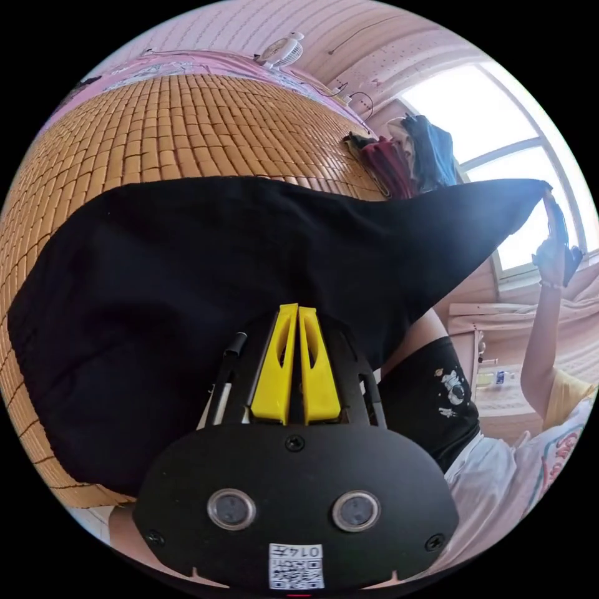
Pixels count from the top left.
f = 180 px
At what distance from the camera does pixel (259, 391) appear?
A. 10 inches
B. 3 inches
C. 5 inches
B
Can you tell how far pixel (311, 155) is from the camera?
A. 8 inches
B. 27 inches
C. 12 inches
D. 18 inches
C
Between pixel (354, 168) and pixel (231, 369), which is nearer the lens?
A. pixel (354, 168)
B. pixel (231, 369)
B
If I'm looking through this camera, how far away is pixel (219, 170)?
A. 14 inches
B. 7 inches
B
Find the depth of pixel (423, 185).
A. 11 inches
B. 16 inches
B
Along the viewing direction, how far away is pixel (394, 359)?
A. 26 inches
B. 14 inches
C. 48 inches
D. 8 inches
B
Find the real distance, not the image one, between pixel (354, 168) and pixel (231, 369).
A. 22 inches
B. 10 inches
A
